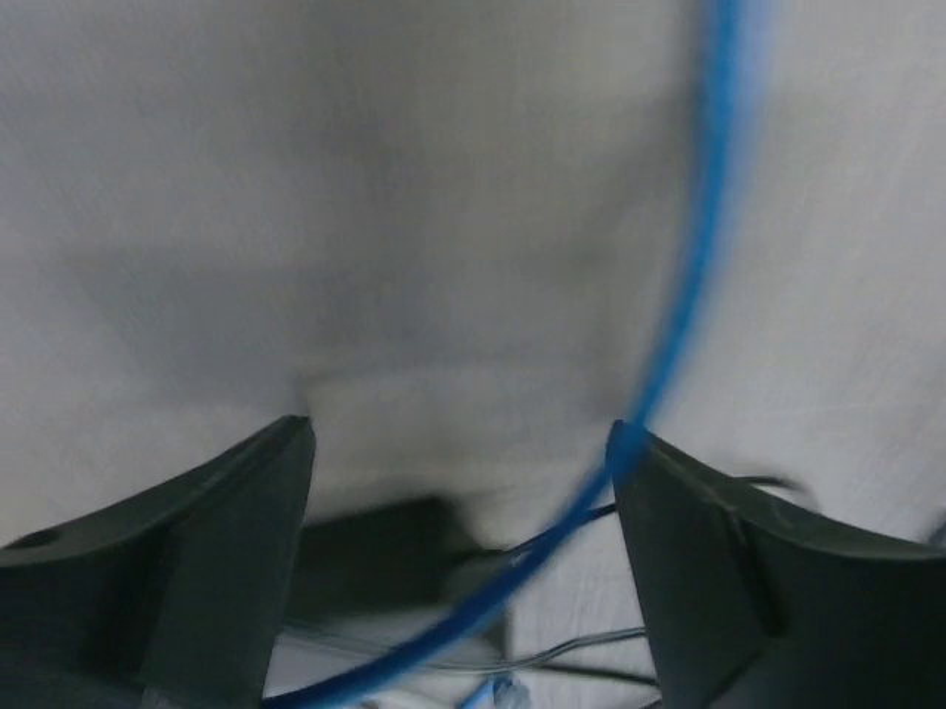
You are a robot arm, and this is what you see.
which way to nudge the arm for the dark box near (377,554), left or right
left

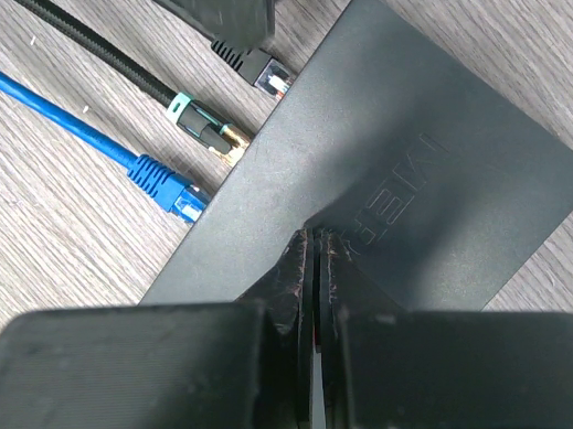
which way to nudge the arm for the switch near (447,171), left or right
right

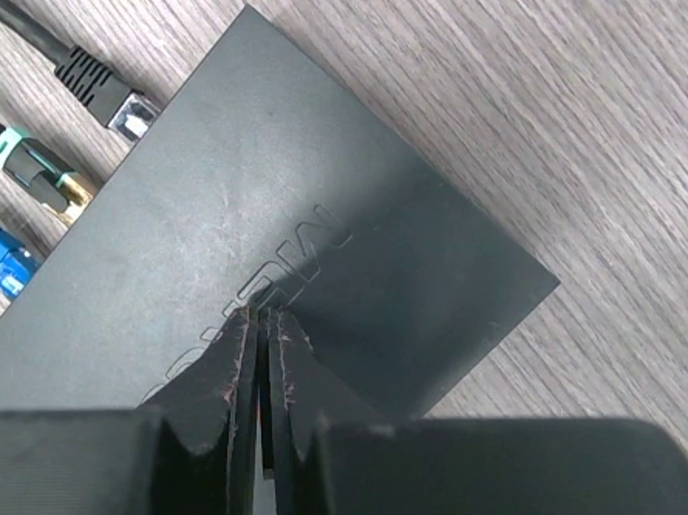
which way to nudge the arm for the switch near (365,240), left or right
right

